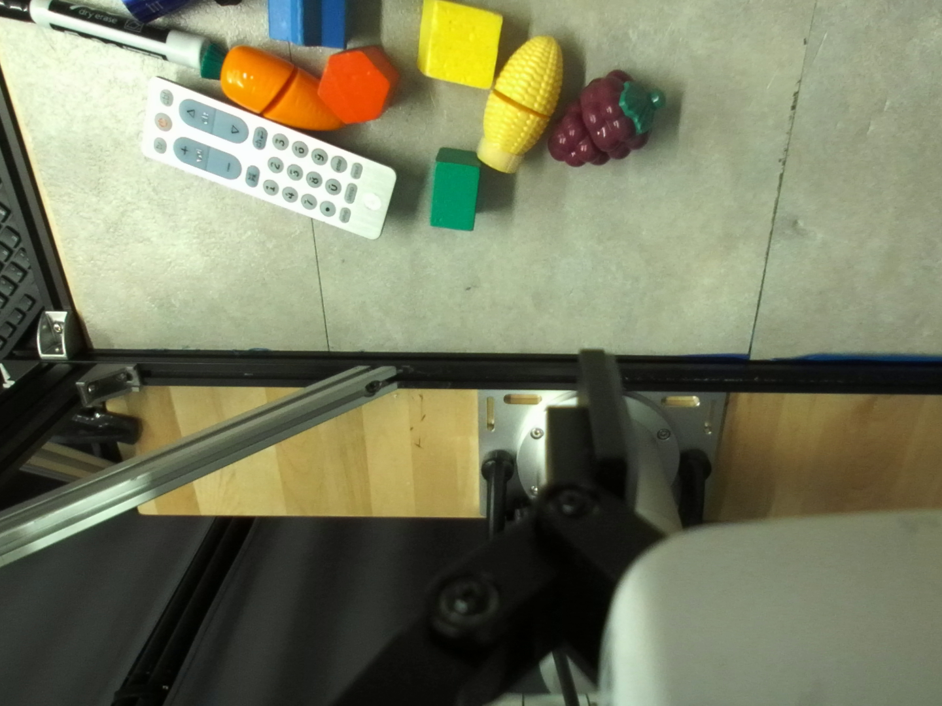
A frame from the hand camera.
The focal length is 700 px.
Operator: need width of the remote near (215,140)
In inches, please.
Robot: About 1.8 in.
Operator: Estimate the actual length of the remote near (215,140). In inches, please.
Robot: It's about 5.9 in long.
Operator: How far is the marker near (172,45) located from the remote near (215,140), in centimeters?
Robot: Close to 5.5 cm.
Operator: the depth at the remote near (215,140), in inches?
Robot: Depth: 16.4 in.
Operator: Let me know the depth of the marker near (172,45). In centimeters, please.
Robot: The marker near (172,45) sits about 39.6 cm away.
